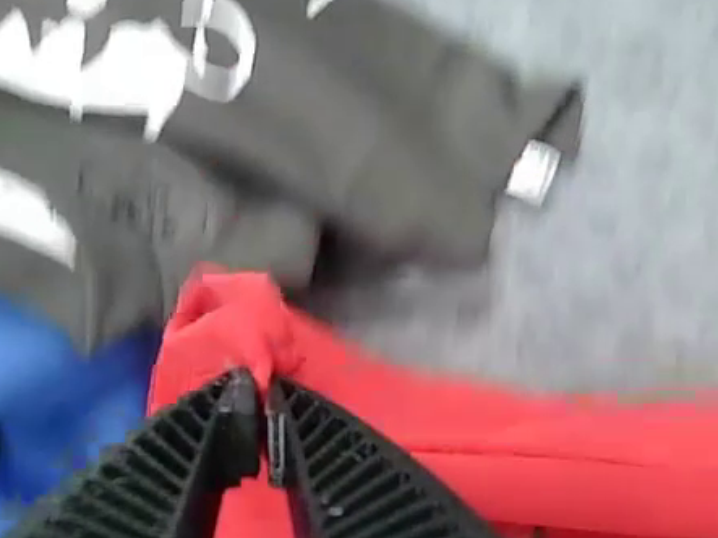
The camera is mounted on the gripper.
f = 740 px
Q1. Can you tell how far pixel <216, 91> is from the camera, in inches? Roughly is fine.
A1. approximately 8 inches

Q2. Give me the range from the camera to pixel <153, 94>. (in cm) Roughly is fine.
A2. approximately 19 centimetres

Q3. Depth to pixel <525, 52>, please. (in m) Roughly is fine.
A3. approximately 0.29 metres

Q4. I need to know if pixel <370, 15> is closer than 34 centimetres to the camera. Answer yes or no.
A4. yes

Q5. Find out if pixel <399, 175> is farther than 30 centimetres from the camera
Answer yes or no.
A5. no

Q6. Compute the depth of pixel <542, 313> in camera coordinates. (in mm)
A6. approximately 252 millimetres

